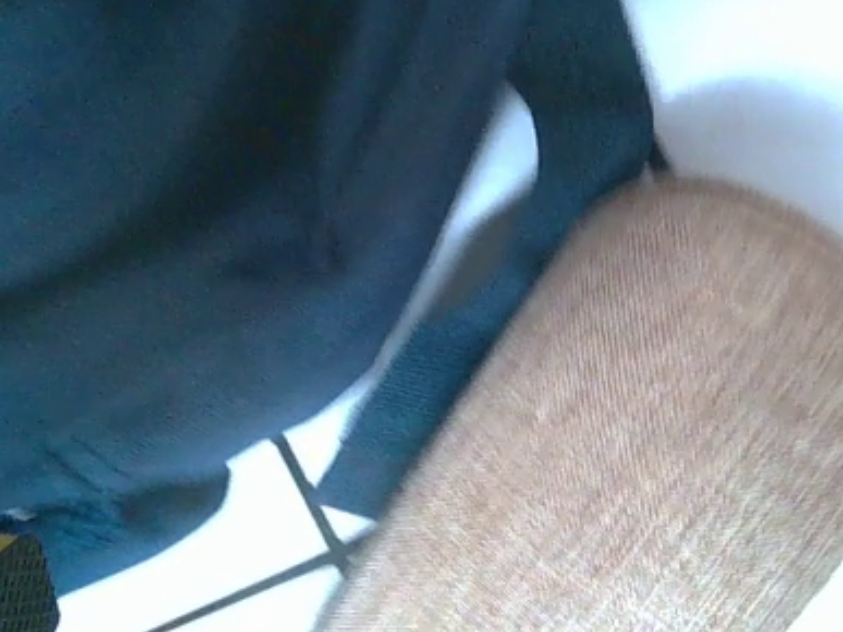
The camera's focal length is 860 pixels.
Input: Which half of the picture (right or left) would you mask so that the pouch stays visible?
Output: left
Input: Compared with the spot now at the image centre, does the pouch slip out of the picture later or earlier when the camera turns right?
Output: later
